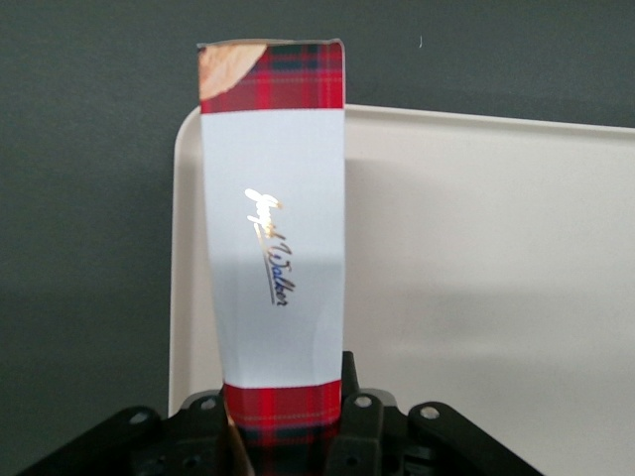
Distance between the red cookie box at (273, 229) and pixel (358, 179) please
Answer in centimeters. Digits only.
15.3
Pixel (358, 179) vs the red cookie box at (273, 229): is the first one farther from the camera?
Yes.
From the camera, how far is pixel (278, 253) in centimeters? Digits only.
10.6
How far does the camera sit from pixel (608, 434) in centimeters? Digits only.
28.0
